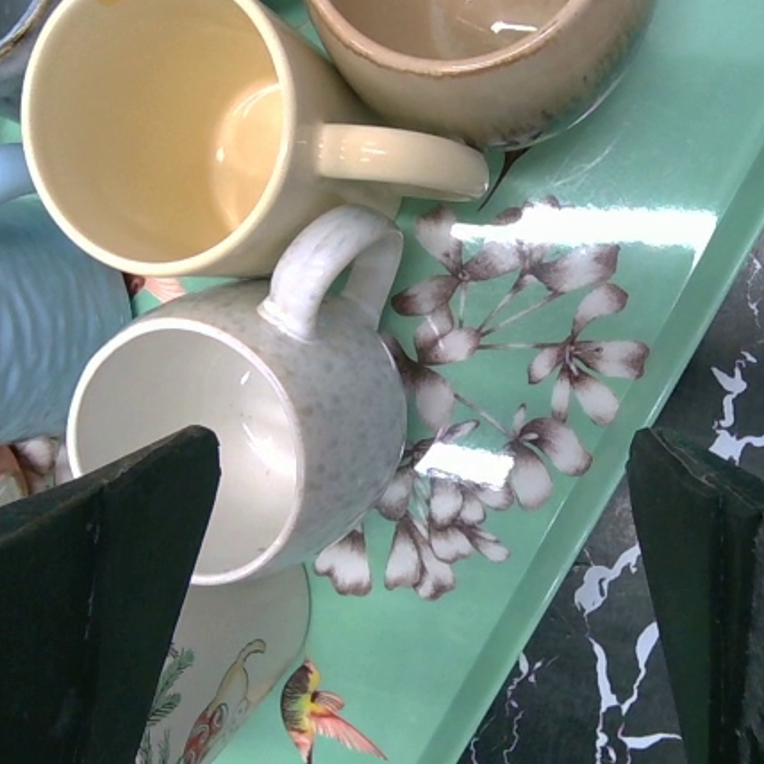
### Lateral avoidance of the tray at (614, 232): which direction should the gripper move?
A) right B) left
B)

### if the off-white speckled cup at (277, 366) stays where it is, does the gripper have to go left to line up with it?
A) No B) Yes
B)

### Hey, in this wrist-cam shot, is the off-white speckled cup down or up from the tray at (614, 232)?
A) down B) up
A)

